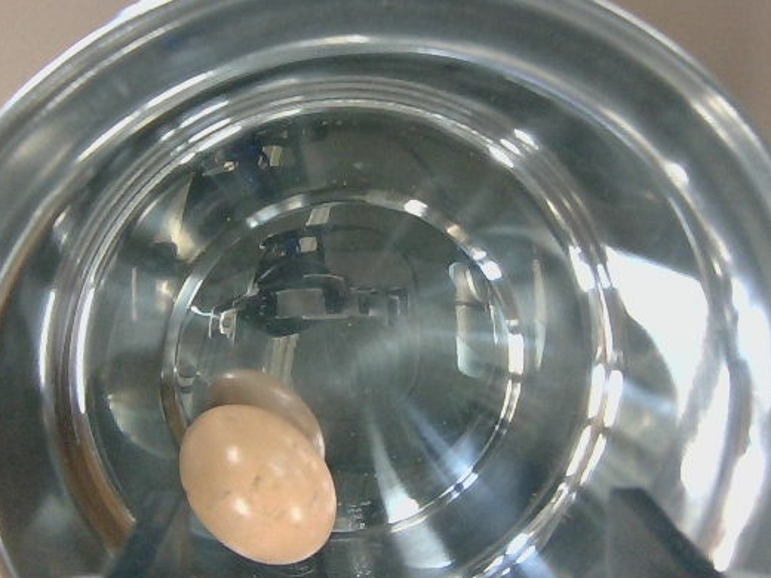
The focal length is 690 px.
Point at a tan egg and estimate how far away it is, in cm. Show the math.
Position in the image: (258, 485)
Opposite edges: (200, 415), (314, 552)
Span in pixels = √((314 − 200)² + (552 − 415)²) = 178 px
Real span ≈ 6.3 cm
Distance from the camera = focal length × real span ÷ span in pixels = 690 × 6.3 ÷ 178 = 24.4 cm
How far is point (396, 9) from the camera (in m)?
0.17
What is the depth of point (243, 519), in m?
0.24
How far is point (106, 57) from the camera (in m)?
0.16
